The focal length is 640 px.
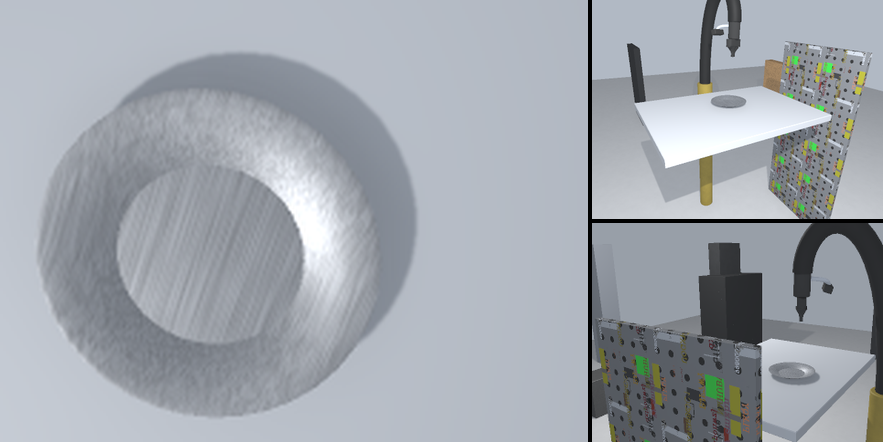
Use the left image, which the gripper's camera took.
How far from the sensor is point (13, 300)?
332 mm

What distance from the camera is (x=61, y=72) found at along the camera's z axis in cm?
29.9

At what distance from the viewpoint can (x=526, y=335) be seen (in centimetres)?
32.7

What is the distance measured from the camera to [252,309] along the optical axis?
0.324 metres

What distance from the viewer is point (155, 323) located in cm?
32.9

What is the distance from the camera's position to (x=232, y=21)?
11.44 inches

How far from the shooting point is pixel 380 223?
0.314m
